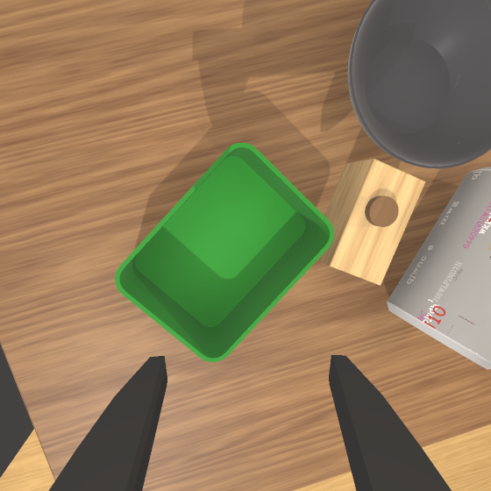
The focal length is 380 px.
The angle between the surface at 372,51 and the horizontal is 45 degrees.
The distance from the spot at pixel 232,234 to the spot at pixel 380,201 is 97 millimeters.
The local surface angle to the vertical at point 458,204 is 3 degrees.
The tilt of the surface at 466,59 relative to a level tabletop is 47 degrees.
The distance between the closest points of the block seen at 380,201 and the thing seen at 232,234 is 8 millimeters.
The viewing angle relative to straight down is 11 degrees.
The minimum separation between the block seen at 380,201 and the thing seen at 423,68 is 6 millimeters.
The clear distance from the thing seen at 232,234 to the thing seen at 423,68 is 55 millimeters.
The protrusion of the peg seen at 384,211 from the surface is 6 millimeters.
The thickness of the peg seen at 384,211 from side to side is 18 millimeters.
